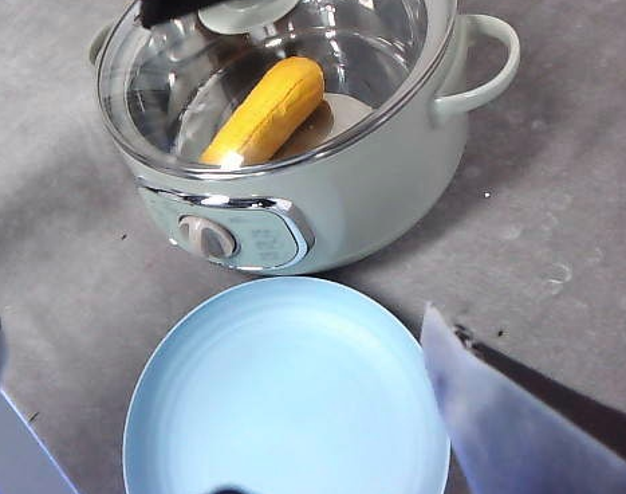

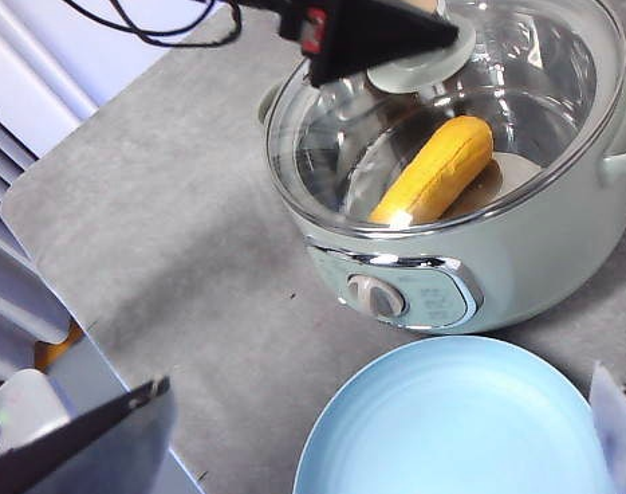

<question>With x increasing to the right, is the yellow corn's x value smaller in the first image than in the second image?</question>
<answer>yes</answer>
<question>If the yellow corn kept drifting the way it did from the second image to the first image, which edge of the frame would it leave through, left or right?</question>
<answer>left</answer>
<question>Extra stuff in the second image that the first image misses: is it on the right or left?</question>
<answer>left</answer>
